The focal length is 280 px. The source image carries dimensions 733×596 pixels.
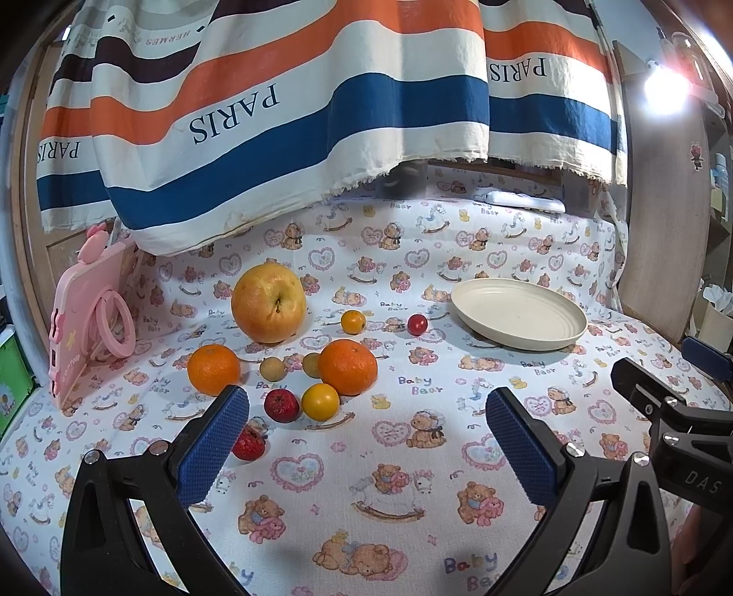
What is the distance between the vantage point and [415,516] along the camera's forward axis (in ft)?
0.424

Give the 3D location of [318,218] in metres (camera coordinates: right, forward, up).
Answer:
(-0.061, 0.354, 0.114)

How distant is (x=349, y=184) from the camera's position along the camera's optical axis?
257 mm

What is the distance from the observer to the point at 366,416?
0.210 meters

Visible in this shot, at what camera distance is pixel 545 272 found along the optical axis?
0.417 metres

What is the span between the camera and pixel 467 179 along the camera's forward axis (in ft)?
1.520

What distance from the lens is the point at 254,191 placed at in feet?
0.961

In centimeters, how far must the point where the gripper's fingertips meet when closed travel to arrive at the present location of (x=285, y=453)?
10.0

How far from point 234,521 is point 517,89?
0.607 m

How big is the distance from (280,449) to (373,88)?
329 mm

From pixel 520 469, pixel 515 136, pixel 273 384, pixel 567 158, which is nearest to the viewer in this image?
pixel 520 469

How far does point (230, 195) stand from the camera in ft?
0.961

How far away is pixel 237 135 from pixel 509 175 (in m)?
0.489

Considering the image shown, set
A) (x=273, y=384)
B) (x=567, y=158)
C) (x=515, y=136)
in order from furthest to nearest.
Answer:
(x=515, y=136), (x=567, y=158), (x=273, y=384)

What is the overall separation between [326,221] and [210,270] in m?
0.182

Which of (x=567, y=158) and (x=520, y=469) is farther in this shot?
(x=567, y=158)

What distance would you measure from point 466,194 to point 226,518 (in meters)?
0.528

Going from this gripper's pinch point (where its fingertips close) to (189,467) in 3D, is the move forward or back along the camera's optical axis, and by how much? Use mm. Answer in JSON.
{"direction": "back", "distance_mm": 73}

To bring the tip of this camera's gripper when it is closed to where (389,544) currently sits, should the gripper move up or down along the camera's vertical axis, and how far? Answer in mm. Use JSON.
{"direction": "down", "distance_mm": 96}

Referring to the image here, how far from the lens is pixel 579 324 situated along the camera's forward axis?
294 mm

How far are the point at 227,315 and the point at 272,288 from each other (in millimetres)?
150

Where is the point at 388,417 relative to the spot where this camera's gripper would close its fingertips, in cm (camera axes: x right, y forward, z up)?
(1.9, 7.7, -5.3)

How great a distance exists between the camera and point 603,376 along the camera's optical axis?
22.0 cm

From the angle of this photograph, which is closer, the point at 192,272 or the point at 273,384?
the point at 273,384

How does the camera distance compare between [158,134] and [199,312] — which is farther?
[199,312]

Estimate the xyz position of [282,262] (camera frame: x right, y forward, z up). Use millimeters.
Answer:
(-115, 377, 60)

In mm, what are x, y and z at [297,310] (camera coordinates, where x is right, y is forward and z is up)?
(-74, 298, -5)
